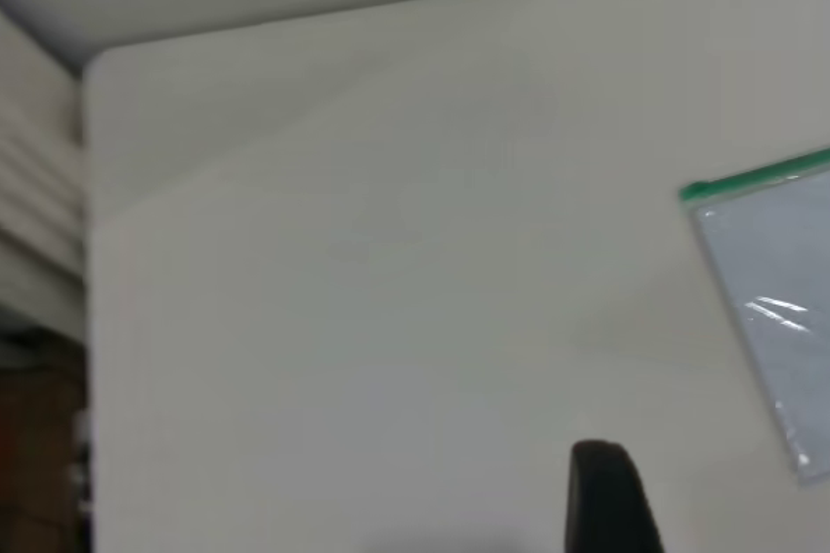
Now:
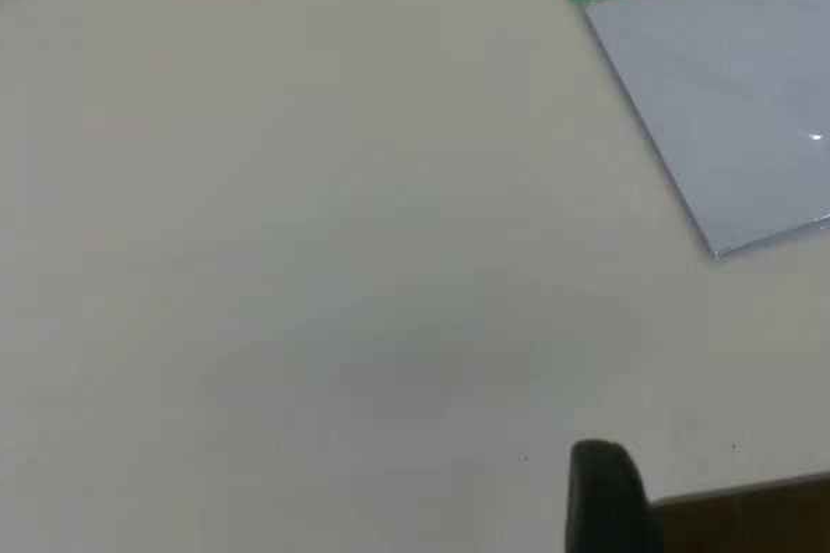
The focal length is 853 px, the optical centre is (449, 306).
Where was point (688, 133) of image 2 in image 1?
[782, 351]
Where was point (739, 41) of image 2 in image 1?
out of view
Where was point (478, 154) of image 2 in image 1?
[591, 364]
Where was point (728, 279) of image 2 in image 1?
[811, 502]
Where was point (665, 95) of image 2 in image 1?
[763, 310]
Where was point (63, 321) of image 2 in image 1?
[249, 517]
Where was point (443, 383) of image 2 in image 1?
out of view
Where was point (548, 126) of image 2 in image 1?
[654, 338]
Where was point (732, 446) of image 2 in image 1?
out of view
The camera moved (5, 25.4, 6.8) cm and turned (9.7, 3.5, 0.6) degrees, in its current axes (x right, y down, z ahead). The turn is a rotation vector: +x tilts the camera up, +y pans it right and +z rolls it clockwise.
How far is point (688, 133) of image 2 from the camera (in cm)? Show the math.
Same point in image 1: (782, 351)
Lens distortion: small
With the camera's turn undone = (782, 351) rotated by (-9.7, -3.5, -0.6) degrees = (731, 493)
Parallax in y = 493 − 133 = 360 px
Pixels from centre = 493 − 306 = 187 px
Depth = (focal length × move down − pixels from centre × move ahead) / parallax = (853 × 25.4 − 187 × 6.8) / 360 = (21666.2 − 1271.6) / 360 = 20394.6 / 360 = 56.7 cm
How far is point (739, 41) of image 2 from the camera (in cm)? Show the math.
Same point in image 1: out of view, so can't triangulate
Depth ≈ 60.1 cm
